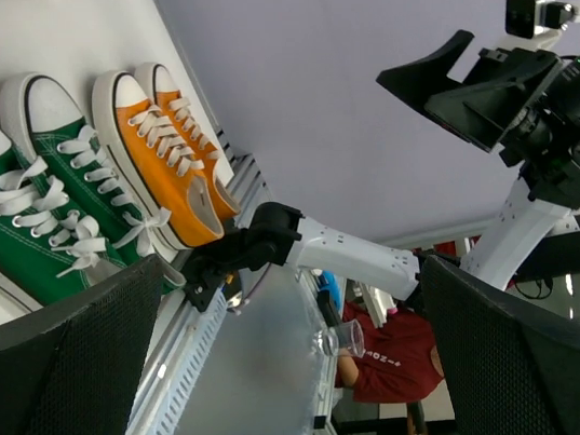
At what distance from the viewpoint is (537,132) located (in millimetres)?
444

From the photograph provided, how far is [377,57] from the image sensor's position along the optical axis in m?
0.775

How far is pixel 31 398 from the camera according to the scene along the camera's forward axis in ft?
0.242

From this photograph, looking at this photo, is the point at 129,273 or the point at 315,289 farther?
the point at 315,289

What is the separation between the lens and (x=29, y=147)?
38.6cm

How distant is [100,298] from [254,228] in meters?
0.498

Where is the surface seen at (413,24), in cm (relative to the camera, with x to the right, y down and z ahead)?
(21.9, -34.3, 73.3)

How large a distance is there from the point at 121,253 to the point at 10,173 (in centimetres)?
12.5

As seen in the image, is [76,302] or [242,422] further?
[242,422]

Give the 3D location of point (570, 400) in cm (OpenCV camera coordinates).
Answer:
(4.4, 2.9, 6.5)

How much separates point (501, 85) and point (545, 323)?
0.343 meters

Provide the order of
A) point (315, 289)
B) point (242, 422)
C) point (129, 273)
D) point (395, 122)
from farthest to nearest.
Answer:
1. point (315, 289)
2. point (395, 122)
3. point (242, 422)
4. point (129, 273)

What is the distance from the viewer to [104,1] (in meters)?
0.577

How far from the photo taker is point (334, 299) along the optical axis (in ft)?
3.865

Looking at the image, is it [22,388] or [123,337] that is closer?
[22,388]

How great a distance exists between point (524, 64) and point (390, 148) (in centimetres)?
50.2

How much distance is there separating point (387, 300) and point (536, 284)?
692mm

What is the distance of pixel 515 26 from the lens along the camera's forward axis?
1.359 feet

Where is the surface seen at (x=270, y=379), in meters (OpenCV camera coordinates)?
(-0.035, 0.294, 0.778)

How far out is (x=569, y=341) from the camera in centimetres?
6.8

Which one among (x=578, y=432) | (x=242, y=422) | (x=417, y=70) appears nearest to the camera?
(x=578, y=432)

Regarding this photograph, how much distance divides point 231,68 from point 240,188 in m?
0.238

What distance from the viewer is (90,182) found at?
0.418 meters
